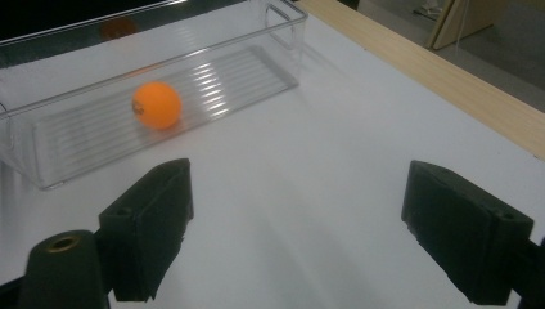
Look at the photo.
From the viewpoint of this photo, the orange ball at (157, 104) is 231 mm away.
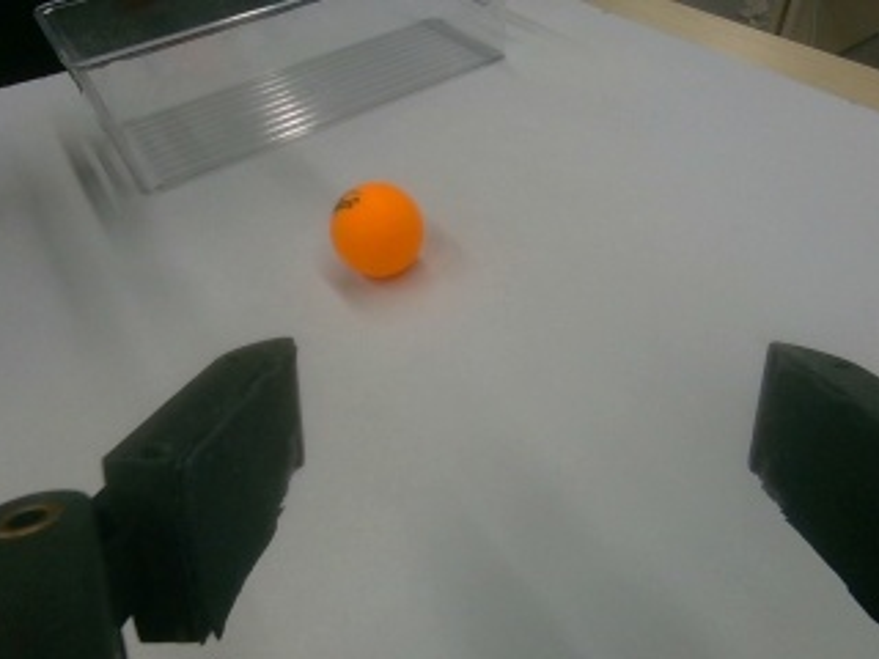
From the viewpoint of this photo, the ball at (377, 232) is 245 mm away.
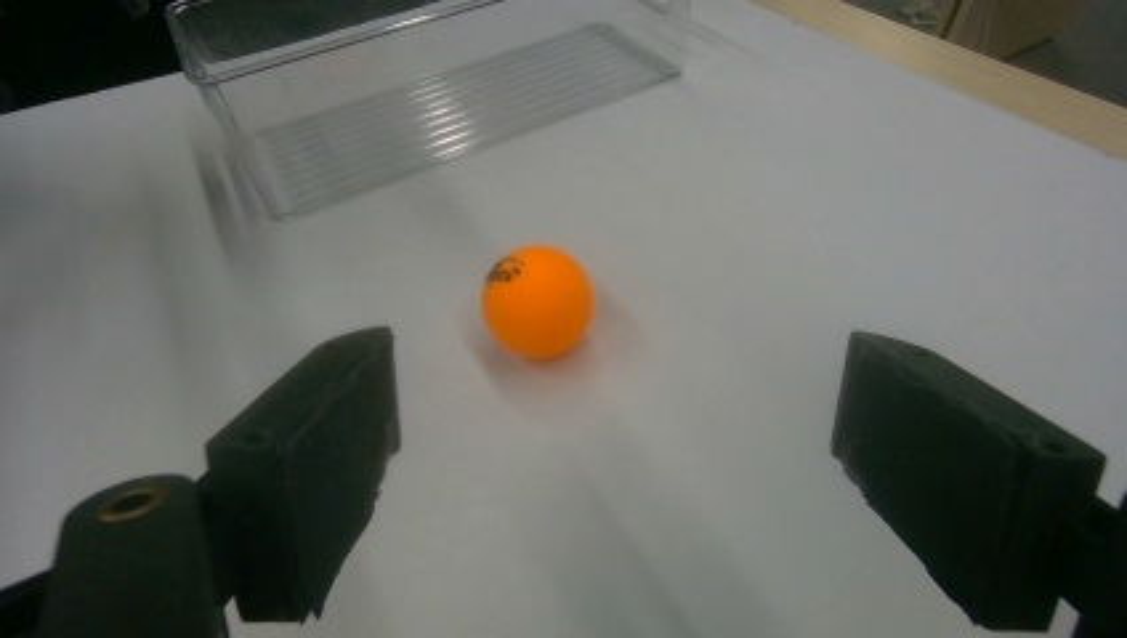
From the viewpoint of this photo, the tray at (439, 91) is 353 mm away.
